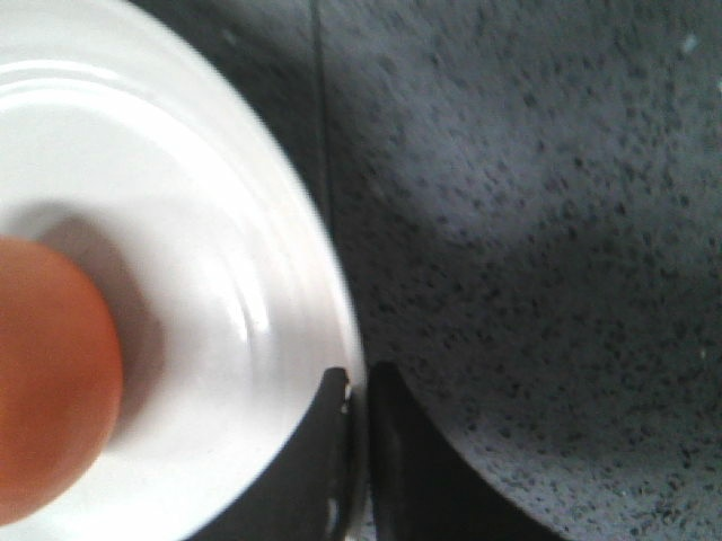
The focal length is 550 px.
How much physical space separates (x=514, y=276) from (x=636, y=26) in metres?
0.067

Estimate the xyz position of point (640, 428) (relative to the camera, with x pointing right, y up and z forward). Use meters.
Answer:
(0.072, -0.044, 0.144)

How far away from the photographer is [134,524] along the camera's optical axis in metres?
0.167

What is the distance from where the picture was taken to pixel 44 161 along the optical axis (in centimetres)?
15.6

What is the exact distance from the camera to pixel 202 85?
5.57 inches

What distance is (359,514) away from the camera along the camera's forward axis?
103 millimetres

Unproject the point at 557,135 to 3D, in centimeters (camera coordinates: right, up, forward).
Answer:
(5.0, 3.1, 14.0)

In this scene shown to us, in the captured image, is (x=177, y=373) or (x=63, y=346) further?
(x=177, y=373)

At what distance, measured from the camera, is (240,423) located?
154 mm

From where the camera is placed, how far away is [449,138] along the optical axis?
0.146 meters

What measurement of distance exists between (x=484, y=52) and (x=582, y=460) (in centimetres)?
10.9

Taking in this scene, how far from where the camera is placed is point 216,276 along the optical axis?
0.493 feet

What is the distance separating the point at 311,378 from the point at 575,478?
0.245 ft

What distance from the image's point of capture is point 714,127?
13.3 centimetres

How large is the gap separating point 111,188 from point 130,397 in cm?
5.9

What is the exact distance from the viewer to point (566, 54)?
0.138 m

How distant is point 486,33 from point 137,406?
0.139 metres

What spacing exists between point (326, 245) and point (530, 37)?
7.3cm

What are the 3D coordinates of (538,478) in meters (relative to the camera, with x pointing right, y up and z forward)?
(0.049, -0.059, 0.150)
